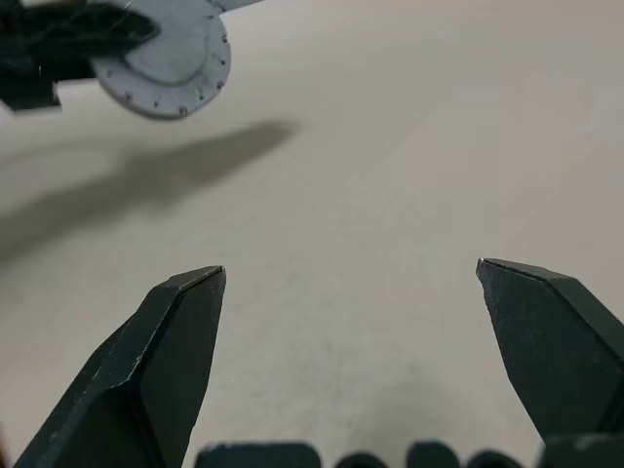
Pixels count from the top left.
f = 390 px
The surface at <165, 440> to the surface at <160, 358>, how far? Reply in plain English.
Answer:
The distance is about 0.014 meters.
Depth check: is the surface at <136, 420> in front of the surface at <321, 420> from the camera's point of view?
Answer:
Yes.
Please verify whether the lens is less than 0.05 meters from the surface at <165, 440>.
Answer:
No.
Quick one: depth of the surface at <160, 358>? Reply in plain English.
Answer:
Estimated at 0.065 meters.
Which of the surface at <265, 196> and the surface at <346, 336> is at the greater distance from the camera? Reply in plain English.
Answer:
I think the surface at <265, 196>.
camera to the surface at <213, 161> distance pls
Reply in plain English.
Answer:
Estimated at 0.289 meters.
